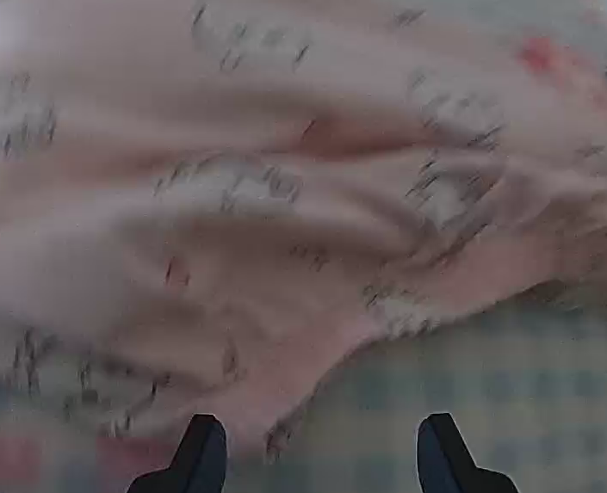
Is the surface at column 243, row 309 or the surface at column 518, row 409 the nearer one?
(A) the surface at column 518, row 409
(B) the surface at column 243, row 309
Answer:
B
Need depth of the surface at column 405, row 449 from the camera.
(A) 0.082 m
(B) 0.054 m
(C) 0.124 m
(D) 0.187 m
Answer:
D
Could you estimate how far the surface at column 337, row 477 is from the camera?
(A) 0.171 m
(B) 0.103 m
Answer:
A
